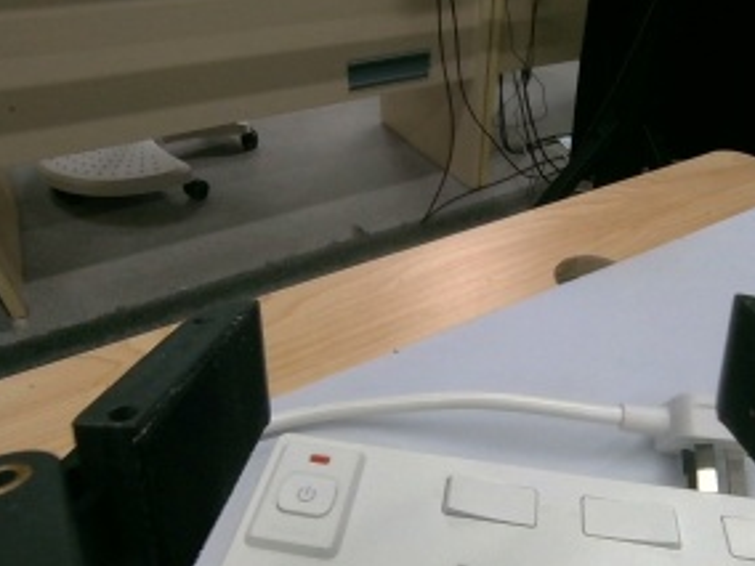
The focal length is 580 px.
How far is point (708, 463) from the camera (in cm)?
20.7
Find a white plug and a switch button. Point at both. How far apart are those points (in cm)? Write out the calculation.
White plug: at (697, 437), depth ≈ 20.2 cm
Switch button: at (307, 495), depth ≈ 18.3 cm
Offset in the image plane ≈ 13.4 cm
Depth offset = 20.2 - 18.3 = 1.9 cm
Total distance = √(offset in the image plane² + depth offset²) = √(13.4² + 1.9²) = 13.5 cm
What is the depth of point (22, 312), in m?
1.240
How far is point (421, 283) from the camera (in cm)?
35.1
